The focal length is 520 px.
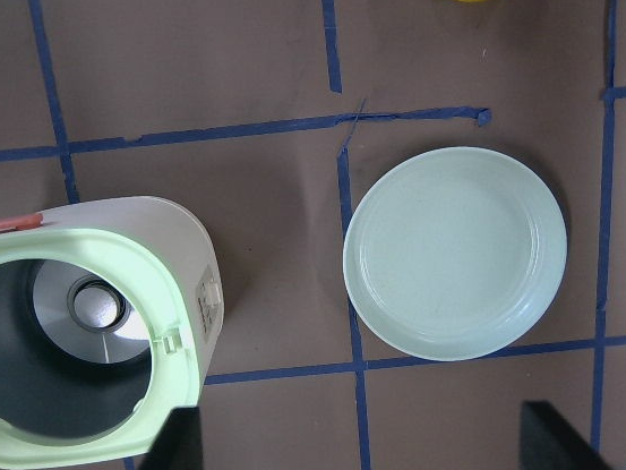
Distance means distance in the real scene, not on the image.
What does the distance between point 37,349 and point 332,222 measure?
270 millimetres

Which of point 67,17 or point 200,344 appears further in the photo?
point 67,17

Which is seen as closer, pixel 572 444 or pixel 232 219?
pixel 572 444

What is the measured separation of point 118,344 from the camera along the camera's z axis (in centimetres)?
44.5

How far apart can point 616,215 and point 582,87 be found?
0.406 feet

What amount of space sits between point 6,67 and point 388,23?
0.33 m

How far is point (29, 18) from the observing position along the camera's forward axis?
1.425ft

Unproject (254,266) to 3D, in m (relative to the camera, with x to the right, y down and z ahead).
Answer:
(-0.055, 0.030, 0.493)

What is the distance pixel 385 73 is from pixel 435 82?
0.04 metres

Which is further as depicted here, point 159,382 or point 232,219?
point 232,219

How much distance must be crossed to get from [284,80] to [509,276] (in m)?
0.27

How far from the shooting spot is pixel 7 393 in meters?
0.39

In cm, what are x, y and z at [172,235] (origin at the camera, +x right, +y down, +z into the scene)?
(-10.0, 0.0, 37.7)

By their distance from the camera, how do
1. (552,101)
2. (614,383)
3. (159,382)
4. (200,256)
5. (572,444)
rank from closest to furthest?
1. (572,444)
2. (159,382)
3. (200,256)
4. (552,101)
5. (614,383)

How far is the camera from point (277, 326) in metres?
0.51

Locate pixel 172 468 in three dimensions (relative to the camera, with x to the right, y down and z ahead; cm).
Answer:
(-3.2, 5.3, 12.0)

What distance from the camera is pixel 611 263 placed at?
49.1cm

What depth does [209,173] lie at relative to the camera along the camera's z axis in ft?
1.54

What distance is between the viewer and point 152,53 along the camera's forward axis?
17.42 inches

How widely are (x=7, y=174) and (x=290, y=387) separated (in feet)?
1.08

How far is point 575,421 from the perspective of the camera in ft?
1.76

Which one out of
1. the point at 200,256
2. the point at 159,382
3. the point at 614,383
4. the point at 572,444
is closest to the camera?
the point at 572,444

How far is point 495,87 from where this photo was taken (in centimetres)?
44.9
